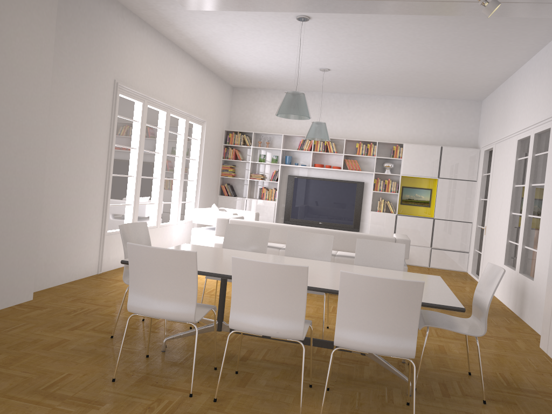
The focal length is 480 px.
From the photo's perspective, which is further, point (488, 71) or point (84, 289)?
point (488, 71)

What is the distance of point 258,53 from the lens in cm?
784

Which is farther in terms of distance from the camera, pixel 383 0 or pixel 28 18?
pixel 383 0

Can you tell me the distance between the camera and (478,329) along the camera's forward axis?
352 cm

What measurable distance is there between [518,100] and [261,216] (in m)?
5.46

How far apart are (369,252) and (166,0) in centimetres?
390

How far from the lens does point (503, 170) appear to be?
25.1 ft

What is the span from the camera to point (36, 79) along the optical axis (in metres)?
4.53

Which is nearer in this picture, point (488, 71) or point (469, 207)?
point (488, 71)

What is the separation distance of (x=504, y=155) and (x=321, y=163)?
3.88 m

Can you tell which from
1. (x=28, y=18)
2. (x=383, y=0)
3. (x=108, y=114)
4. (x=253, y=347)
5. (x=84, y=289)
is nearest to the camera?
(x=253, y=347)

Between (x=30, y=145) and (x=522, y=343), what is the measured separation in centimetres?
529

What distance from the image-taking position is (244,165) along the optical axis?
10805 mm

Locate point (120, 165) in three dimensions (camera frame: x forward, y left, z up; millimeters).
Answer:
(6595, 2146, 438)

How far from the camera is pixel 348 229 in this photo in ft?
33.7

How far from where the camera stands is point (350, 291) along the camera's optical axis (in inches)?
110

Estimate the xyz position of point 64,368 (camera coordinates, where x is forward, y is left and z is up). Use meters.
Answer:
(3.25, 1.44, -1.17)

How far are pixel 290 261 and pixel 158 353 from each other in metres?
1.33

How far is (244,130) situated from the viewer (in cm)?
1090

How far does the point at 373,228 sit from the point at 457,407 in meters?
6.77

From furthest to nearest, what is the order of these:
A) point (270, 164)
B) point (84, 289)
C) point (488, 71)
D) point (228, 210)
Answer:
point (270, 164) → point (228, 210) → point (488, 71) → point (84, 289)

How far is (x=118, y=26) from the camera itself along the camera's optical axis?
6127mm

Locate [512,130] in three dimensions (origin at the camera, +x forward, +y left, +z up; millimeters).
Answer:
(7338, -3629, 1026)
